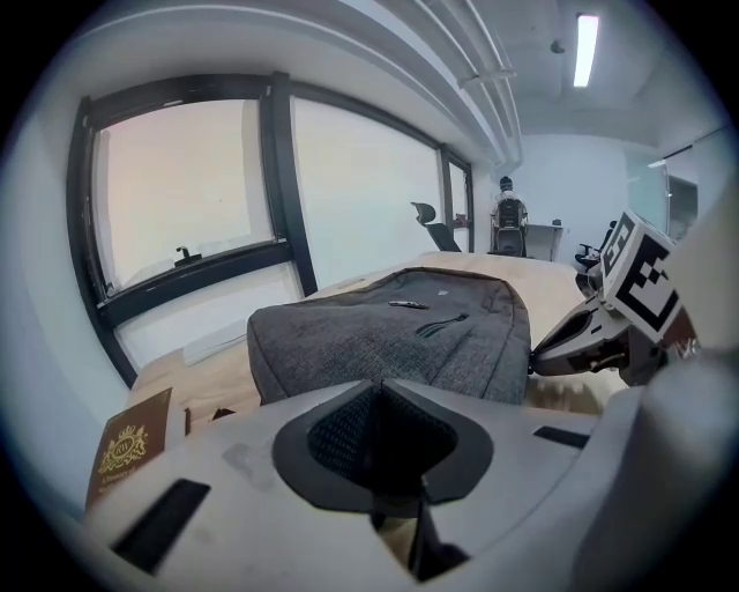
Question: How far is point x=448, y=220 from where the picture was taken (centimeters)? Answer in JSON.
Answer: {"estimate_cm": 171.6}

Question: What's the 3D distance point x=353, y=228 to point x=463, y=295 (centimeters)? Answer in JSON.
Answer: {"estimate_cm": 82.0}

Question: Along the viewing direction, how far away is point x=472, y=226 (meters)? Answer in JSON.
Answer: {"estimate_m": 2.232}

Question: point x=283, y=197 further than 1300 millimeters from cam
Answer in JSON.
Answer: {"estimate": false}

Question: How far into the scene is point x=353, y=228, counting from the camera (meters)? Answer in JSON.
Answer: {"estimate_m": 0.975}

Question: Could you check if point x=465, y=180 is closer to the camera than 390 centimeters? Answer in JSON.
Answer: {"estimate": true}

